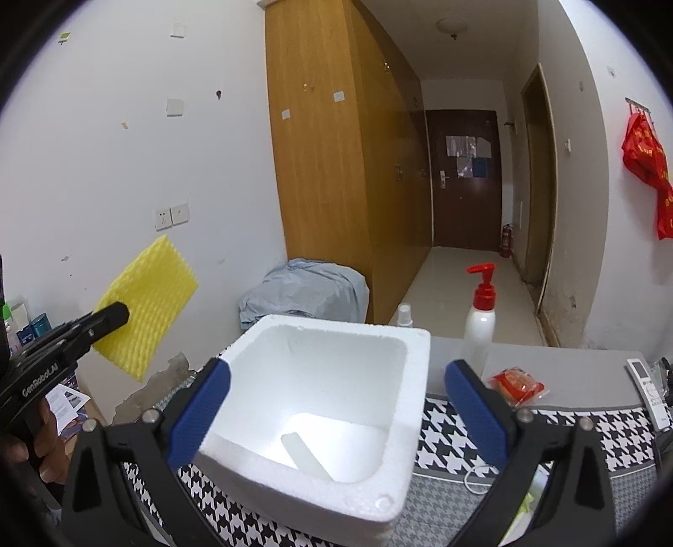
(1) As seen in the photo, which lies farther from the camera: the small spray bottle at pixel (405, 316) or the cloth-covered bin at pixel (307, 286)?
Solution: As for the small spray bottle at pixel (405, 316) and the cloth-covered bin at pixel (307, 286), the farther away is the cloth-covered bin.
(2) Tell me if the red-capped pump bottle at pixel (482, 320) is beyond 16 centimetres from the camera. Answer yes or no.
Solution: yes
(3) Can you tell how far the red snack packet at pixel (517, 381) is from the camera? Use cm.
Solution: The red snack packet at pixel (517, 381) is at a depth of 29.6 centimetres.
(4) From where this photo was taken, how far away is the white foam box at pixel (337, 328)? Use cm.
Solution: In this image, the depth of the white foam box at pixel (337, 328) is roughly 25.0 centimetres.
(5) Report the depth value at the surface at (165, 374). Use cm.
Solution: The depth of the surface at (165, 374) is 95.6 centimetres.
